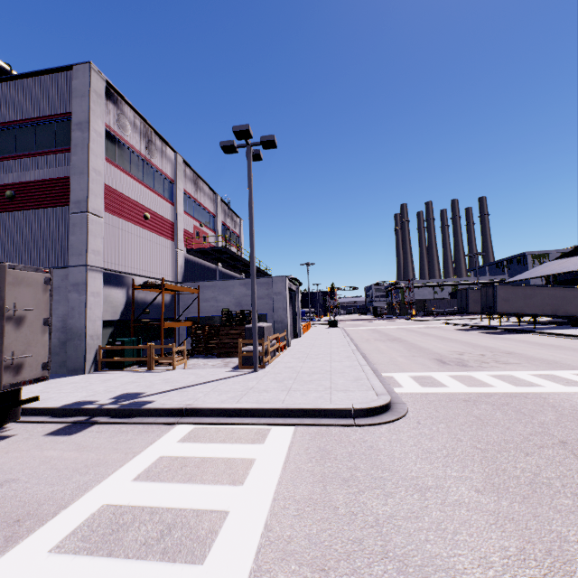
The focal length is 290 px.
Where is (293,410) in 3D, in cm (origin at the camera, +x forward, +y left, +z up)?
(709, -12, -298)

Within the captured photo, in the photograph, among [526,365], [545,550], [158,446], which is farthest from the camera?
[526,365]

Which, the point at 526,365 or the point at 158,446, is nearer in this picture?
the point at 158,446

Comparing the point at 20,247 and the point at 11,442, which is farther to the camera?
the point at 20,247

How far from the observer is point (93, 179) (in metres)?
13.9

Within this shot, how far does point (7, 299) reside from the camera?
6.54 m

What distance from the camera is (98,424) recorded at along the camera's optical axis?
287 inches

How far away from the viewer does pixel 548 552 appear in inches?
119

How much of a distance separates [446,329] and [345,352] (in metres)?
23.0

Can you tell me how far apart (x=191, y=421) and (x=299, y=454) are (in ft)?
10.2

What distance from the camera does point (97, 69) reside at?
14492mm

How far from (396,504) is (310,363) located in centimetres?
942

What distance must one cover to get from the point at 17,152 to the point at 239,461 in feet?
62.2

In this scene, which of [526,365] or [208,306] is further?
[208,306]

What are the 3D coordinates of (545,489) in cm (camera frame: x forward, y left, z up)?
(403, -357, -280)

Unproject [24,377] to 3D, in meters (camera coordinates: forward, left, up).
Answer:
(6.79, 6.20, -2.07)

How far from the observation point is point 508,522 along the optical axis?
346 cm

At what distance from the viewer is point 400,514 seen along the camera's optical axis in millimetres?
3668

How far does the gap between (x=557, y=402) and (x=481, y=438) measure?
146 inches

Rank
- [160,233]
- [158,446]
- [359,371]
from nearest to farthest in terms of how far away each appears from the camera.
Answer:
[158,446] < [359,371] < [160,233]

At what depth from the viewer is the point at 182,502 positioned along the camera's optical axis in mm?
4082

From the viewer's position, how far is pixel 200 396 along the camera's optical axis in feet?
28.1

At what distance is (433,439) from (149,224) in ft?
61.5
